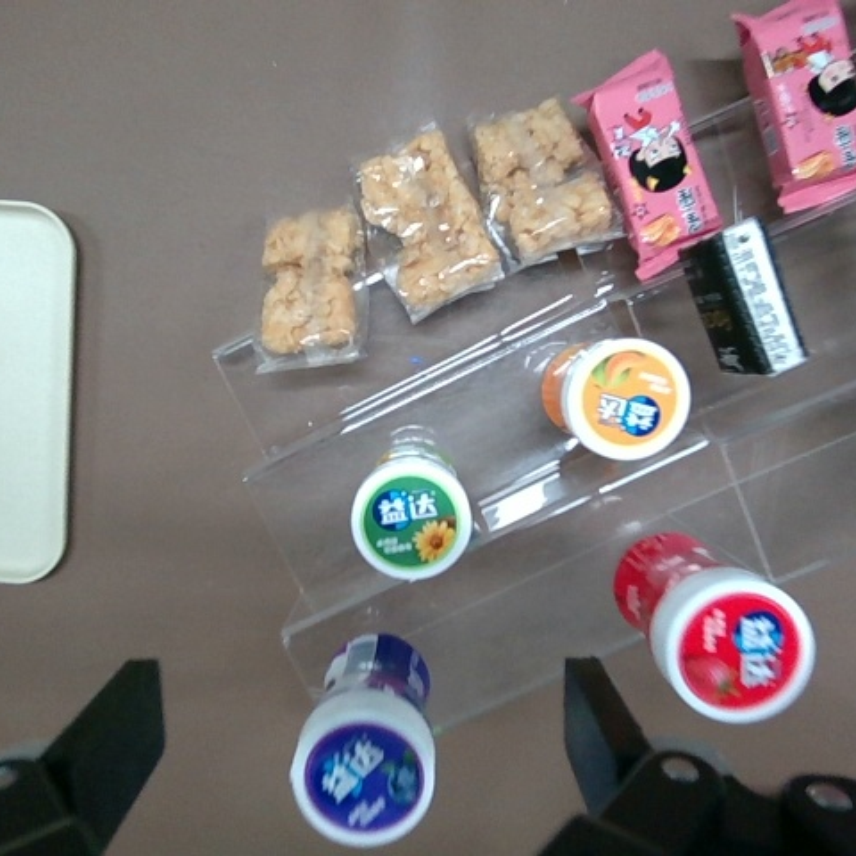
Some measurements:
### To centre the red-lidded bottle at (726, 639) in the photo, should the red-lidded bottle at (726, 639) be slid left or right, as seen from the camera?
left

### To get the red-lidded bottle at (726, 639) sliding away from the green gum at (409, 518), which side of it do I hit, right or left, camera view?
left

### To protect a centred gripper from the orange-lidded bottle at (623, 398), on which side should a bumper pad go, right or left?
right

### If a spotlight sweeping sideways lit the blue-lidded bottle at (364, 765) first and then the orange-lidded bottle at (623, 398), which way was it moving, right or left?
right

